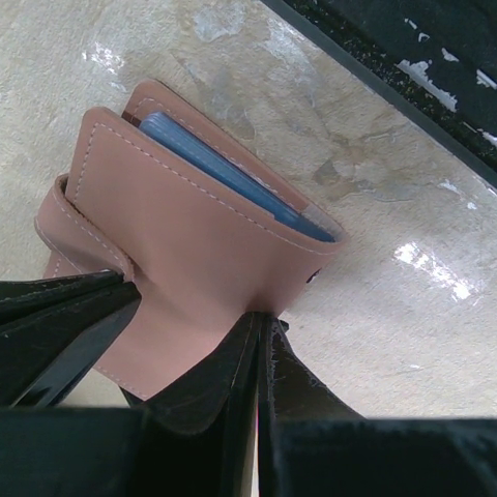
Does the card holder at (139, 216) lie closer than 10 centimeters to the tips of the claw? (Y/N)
Y
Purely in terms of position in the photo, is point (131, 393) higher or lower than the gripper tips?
lower
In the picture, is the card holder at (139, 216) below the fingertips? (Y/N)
N
